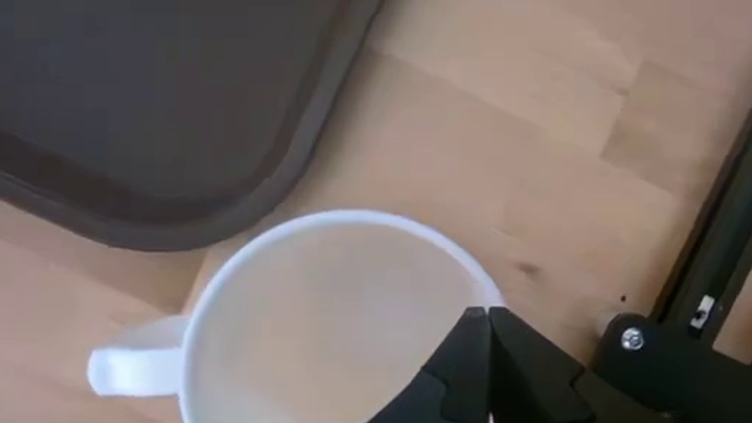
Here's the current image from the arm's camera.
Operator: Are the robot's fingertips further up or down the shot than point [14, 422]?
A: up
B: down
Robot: A
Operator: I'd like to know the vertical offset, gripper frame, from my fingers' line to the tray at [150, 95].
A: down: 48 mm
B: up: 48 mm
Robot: B
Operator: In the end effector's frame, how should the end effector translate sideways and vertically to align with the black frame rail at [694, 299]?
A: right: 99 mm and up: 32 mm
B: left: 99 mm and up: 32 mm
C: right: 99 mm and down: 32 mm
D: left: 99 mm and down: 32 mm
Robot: C
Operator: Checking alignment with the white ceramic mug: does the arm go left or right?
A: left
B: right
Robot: A
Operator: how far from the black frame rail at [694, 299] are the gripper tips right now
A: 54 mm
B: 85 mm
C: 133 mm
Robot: C
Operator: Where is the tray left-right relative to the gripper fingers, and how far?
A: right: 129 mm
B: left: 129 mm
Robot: B
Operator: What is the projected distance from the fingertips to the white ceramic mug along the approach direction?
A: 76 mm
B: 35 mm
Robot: A
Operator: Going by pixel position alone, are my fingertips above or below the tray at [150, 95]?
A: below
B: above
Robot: A
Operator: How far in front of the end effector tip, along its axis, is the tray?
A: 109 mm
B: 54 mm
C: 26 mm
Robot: A
